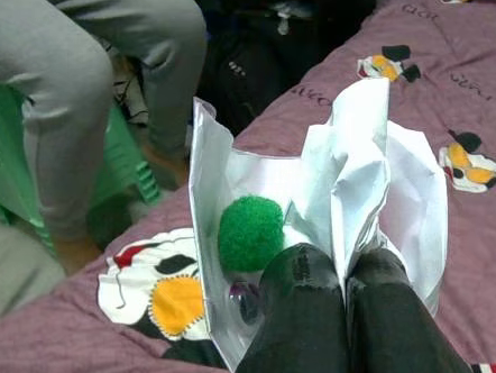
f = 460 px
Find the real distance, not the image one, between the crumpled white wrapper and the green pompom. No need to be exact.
~33 millimeters

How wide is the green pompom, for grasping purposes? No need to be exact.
~15 millimeters

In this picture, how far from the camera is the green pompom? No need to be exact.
~105 millimeters

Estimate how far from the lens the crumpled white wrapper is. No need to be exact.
~86 millimeters

